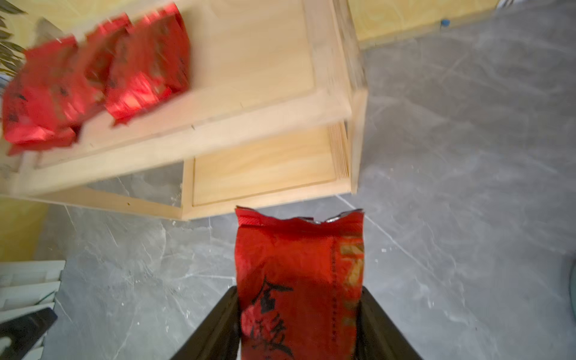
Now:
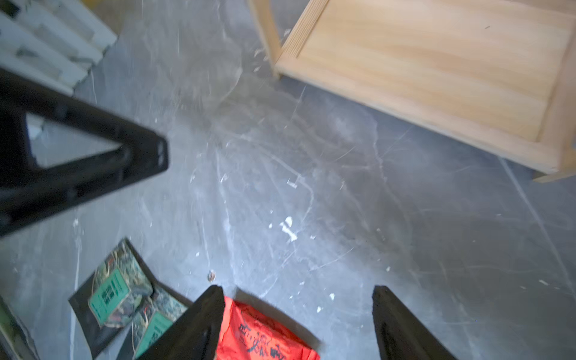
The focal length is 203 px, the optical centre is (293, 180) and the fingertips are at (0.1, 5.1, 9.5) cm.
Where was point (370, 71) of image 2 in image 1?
[238, 189]
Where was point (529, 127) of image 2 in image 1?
[329, 172]
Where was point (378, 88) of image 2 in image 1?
[246, 197]
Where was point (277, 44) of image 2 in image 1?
[175, 209]
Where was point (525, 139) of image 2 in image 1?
[330, 181]
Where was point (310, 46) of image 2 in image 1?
[197, 193]
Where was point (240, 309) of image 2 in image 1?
out of view
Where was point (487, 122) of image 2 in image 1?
[308, 183]
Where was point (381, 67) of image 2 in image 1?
[242, 182]
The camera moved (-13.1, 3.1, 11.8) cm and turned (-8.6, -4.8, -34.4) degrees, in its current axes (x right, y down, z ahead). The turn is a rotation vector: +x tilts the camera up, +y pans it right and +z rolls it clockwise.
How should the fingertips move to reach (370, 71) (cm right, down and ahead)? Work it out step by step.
In image 1: (238, 189)
Lens distortion: small
Corrected for the turn = (238, 189) rotated by (8.6, 4.8, 34.4) degrees = (268, 133)
Shift in x = 268 - 370 = -102 px
Pixels from centre = 268 - 293 = -25 px
Depth = (focal length × move right - pixels from centre × move ahead) / shift = (203 × (-13.1) - (-25) × 11.8) / (-102) = (-2659.3 - (-295)) / (-102) = -2364.3 / (-102) = 23.2 cm
Right of the camera ≈ 8.7 cm
Down from the camera ≈ -11.7 cm
From the fingertips = (right, down, depth) - fingertips = (8.7, -11.7, 23.2) - (0.1, 5.1, 9.5) = (8.6, -16.8, 13.7) cm
Would closing now pinch that exact spot? no
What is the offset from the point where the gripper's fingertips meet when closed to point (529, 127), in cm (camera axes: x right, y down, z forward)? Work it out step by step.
In image 1: (329, 172)
Lens distortion: small
Corrected for the turn = (329, 172) rotated by (8.6, 4.8, 34.4) degrees = (353, 170)
Shift in x = 353 - 529 = -176 px
Pixels from centre = 353 - 293 = 60 px
Depth = (focal length × move right - pixels from centre × move ahead) / shift = (203 × (-13.1) - 60 × 11.8) / (-176) = (-2659.3 - 708) / (-176) = -3367.3 / (-176) = 19.1 cm
Right of the camera ≈ 22.2 cm
Down from the camera ≈ -4.7 cm
From the fingertips = (right, down, depth) - fingertips = (22.2, -4.7, 19.1) - (0.1, 5.1, 9.5) = (22.1, -9.8, 9.6) cm
Would closing now pinch that exact spot? no
